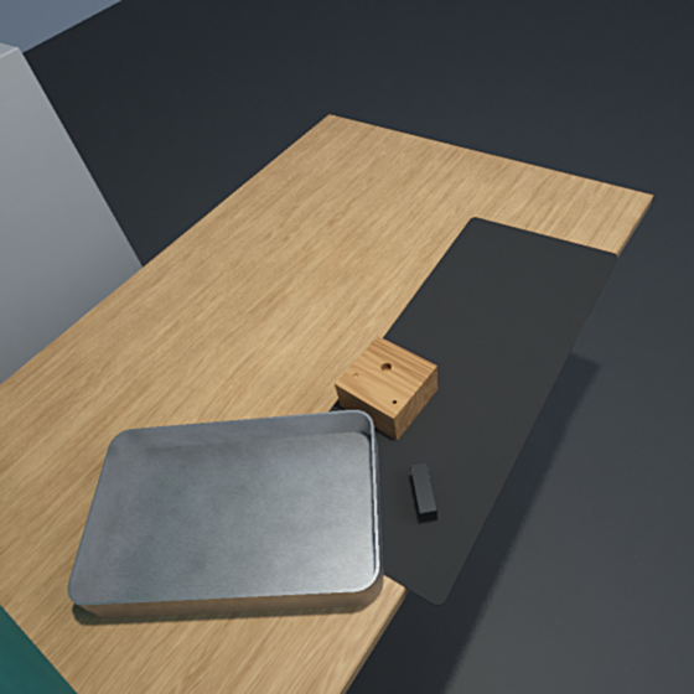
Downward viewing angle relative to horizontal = 50°
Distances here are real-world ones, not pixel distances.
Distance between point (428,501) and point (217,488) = 0.293 m
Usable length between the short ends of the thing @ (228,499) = 0.368 m
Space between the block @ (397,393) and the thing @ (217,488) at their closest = 0.013 m
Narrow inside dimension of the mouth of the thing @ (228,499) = 0.232 m
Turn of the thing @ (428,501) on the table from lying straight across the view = 84°
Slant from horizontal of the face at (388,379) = 0°
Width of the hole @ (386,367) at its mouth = 0.016 m
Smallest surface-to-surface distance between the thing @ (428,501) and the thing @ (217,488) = 0.043 m
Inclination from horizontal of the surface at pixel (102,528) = 89°
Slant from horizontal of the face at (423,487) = 1°
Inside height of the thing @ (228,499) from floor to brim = 0.052 m
